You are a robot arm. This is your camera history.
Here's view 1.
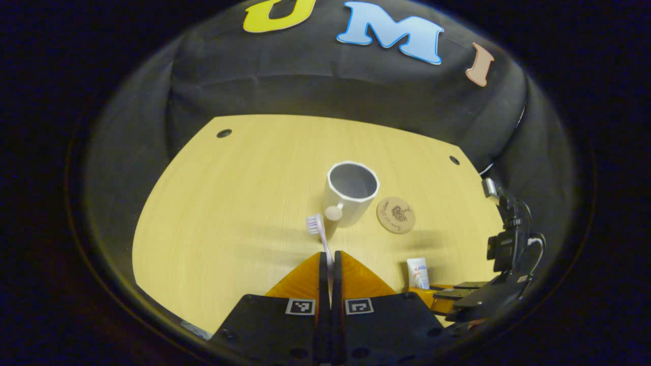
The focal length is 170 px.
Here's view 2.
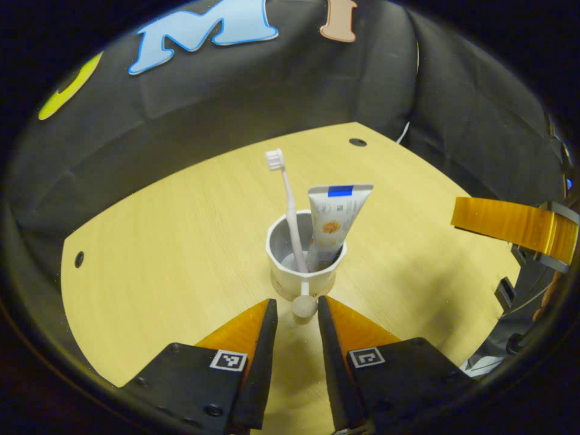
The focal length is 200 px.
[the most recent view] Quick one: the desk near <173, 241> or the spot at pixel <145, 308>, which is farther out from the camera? the desk near <173, 241>
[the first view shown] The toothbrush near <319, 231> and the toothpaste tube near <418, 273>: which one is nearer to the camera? the toothbrush
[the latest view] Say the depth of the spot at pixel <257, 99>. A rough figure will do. about 427 millimeters
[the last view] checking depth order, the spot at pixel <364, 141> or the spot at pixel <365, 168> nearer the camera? the spot at pixel <365, 168>
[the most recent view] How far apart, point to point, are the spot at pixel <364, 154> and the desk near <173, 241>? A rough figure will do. about 486 millimeters
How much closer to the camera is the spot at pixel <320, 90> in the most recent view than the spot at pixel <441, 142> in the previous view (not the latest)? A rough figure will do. 131 millimeters
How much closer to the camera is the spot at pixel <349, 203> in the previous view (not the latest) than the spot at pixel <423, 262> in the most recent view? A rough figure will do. 35 millimeters
